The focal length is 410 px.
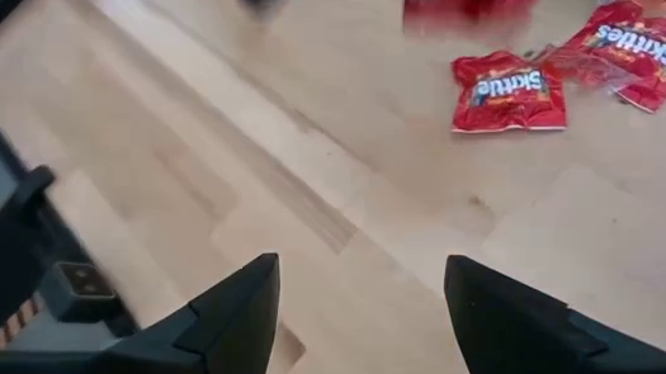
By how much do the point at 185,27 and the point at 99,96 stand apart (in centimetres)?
12.2

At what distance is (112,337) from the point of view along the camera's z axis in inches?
13.69

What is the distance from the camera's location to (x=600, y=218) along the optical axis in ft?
0.94

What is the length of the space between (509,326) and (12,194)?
20.78 inches

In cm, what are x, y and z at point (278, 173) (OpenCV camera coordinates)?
(-4.8, -1.2, 36.1)

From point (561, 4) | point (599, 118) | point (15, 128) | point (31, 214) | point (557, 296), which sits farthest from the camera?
point (15, 128)

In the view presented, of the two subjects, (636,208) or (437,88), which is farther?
(437,88)

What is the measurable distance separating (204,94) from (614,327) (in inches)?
15.28

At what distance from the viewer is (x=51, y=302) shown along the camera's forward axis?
1.022 feet

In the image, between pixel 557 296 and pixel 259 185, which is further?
pixel 259 185

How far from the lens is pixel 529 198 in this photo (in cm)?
30.3

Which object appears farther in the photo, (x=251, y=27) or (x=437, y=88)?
(x=251, y=27)

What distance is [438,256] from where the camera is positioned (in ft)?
1.00

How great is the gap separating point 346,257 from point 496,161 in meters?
0.14

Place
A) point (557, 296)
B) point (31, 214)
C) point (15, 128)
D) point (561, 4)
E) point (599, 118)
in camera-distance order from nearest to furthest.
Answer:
point (557, 296) < point (599, 118) < point (561, 4) < point (31, 214) < point (15, 128)

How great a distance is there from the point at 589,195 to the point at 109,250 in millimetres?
403

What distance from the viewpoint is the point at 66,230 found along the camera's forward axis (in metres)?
0.40

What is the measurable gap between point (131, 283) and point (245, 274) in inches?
12.72

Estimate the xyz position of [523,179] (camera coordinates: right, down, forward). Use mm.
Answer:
(141, -6, 309)

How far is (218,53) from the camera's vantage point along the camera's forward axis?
42.5cm

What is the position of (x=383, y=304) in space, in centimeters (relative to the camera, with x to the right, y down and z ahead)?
(3.7, 8.7, 30.2)

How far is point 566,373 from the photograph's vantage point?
2.41 inches

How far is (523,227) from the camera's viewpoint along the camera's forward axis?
29.7 centimetres
